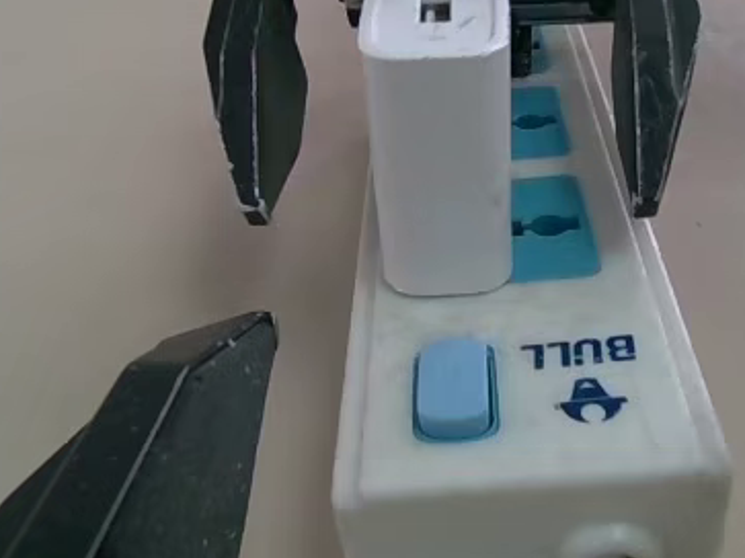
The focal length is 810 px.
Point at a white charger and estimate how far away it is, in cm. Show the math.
Position in the image: (436, 21)
Edges: (371, 129), (510, 127)
Apparent size = √((510 - 371)² + (129 - 127)²) = 139 px
Real size ≈ 2.3 cm
Distance from the camera = focal length · real size / apparent size = 810 · 2.3 / 139 = 13.4 cm
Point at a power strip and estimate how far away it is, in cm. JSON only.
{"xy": [532, 433], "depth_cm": 12.2}
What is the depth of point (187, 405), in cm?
7.3
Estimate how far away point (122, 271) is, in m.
0.21
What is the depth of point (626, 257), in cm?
15.0
